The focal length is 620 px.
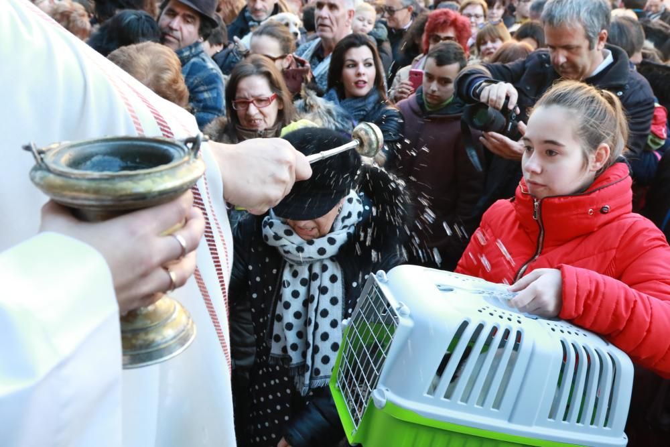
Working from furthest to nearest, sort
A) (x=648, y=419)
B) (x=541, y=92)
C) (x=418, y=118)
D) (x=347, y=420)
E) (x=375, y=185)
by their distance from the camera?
(x=418, y=118), (x=541, y=92), (x=375, y=185), (x=648, y=419), (x=347, y=420)

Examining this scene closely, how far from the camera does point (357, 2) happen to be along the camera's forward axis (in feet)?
17.3

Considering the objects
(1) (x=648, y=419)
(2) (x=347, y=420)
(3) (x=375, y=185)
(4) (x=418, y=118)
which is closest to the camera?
(2) (x=347, y=420)

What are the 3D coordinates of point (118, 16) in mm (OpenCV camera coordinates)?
(-1434, -1369, 4094)

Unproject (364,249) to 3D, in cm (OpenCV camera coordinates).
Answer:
(10, 9, 223)

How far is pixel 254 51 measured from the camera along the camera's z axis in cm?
420

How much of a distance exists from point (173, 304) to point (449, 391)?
0.68m

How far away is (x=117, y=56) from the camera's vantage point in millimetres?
3035

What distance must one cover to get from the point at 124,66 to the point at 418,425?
91.8 inches

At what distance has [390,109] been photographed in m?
3.41

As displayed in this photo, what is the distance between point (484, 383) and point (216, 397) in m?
0.58

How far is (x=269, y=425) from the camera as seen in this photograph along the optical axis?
2.21 metres

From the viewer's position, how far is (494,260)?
2014 millimetres

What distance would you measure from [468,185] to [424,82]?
2.27 feet

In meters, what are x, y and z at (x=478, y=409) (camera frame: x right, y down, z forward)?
(0.30, 0.40, 1.32)

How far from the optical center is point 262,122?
3.05 m

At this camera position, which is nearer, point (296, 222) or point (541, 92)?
point (296, 222)

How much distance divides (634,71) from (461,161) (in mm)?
919

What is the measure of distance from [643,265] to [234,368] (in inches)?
63.0

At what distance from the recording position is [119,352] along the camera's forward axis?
0.86 metres

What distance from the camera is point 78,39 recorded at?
1.29 metres

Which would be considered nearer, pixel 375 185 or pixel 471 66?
pixel 375 185
